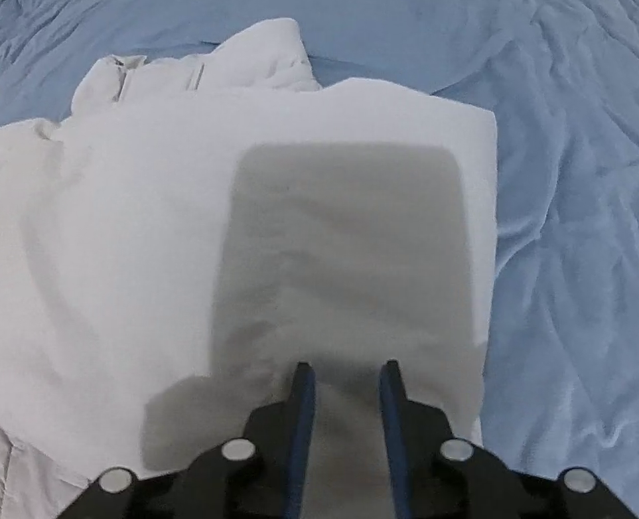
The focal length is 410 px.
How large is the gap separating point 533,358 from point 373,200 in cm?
12.0

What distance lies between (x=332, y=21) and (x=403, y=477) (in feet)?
1.396

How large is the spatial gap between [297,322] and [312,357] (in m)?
0.013

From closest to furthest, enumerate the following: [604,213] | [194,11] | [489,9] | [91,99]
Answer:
[604,213]
[91,99]
[489,9]
[194,11]

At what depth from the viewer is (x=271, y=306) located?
0.142 metres

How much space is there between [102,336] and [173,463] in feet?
0.183

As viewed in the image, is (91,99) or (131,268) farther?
(91,99)

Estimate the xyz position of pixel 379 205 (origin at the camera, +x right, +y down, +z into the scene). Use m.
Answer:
(0.023, -0.020, 0.151)

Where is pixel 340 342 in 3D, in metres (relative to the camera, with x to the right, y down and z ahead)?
(0.007, 0.028, 0.135)

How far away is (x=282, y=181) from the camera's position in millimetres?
157

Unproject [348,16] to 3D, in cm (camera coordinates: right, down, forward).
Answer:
(2.7, -26.2, 38.3)

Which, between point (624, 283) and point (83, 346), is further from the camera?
point (624, 283)

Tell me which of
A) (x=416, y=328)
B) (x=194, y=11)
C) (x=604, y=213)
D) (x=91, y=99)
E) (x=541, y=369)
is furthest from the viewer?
(x=194, y=11)

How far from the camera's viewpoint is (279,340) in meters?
0.137

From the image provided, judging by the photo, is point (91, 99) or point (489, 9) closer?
point (91, 99)

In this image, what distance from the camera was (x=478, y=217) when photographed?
0.153 metres

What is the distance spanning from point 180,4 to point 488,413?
0.602 meters

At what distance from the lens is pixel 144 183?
0.161 metres

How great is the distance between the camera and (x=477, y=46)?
324 mm

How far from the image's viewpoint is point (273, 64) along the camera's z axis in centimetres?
26.4

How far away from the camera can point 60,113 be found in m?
0.382

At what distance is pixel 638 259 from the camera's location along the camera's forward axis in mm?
200

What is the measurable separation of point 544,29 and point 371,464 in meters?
0.443
